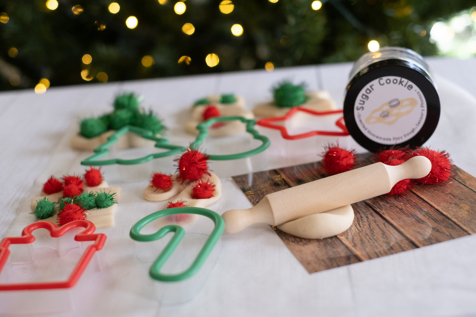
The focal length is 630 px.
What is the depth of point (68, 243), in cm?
41.4
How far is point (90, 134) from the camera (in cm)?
54.9
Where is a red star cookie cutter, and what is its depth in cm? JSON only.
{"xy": [306, 134], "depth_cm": 51.1}
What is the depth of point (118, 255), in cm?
40.8
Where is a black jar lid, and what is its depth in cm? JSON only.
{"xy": [396, 72], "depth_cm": 46.6}
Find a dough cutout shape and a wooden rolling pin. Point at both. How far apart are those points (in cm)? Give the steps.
Dough cutout shape: at (320, 224), depth ≈ 40.6 cm
Wooden rolling pin: at (326, 194), depth ≈ 42.3 cm
Offset across the image ≈ 1.9 cm
Depth offset = 42.3 - 40.6 = 1.7 cm
Straight-line distance = sqrt(offset across the image^2 + depth offset^2) = sqrt(1.9^2 + 1.7^2) = 2.5 cm
